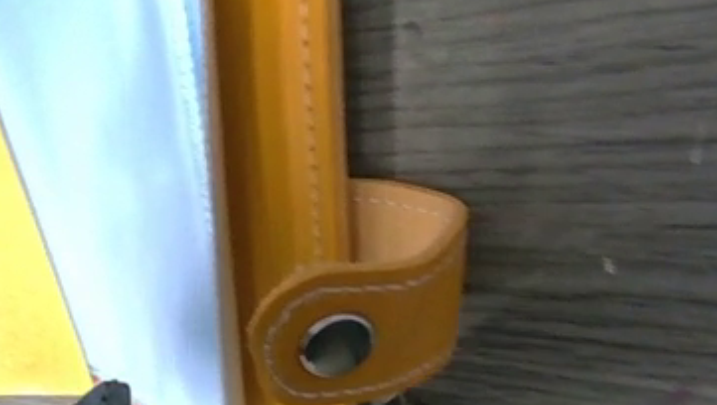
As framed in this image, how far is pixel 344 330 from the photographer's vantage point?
0.112 metres

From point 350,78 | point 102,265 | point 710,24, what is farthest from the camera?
point 102,265

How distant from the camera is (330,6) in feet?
0.380

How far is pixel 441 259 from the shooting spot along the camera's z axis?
116 millimetres

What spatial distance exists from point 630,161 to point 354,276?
0.038 meters

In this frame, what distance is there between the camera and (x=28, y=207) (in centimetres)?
16.0

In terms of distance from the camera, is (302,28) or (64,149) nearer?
(302,28)

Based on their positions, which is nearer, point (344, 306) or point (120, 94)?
point (344, 306)

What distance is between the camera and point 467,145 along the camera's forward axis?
12.4cm

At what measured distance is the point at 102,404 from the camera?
12.5 cm

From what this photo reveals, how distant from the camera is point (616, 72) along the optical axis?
0.111m

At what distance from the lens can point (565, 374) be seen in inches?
5.15

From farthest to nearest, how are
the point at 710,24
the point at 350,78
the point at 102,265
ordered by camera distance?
the point at 102,265 > the point at 350,78 > the point at 710,24

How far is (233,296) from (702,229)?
2.71 inches

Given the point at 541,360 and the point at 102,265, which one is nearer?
the point at 541,360

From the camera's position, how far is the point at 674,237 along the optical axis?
0.115 metres

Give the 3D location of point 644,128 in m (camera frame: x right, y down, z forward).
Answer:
(0.035, -0.009, 0.112)

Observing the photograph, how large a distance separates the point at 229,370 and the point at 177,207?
1.16 inches

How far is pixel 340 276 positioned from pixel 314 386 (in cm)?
1.6

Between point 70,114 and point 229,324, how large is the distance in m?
0.043

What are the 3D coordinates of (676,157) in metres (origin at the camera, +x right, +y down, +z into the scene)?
(0.039, -0.005, 0.111)

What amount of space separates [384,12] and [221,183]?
0.034 m

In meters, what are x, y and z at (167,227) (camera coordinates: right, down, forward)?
(-0.031, 0.004, 0.137)
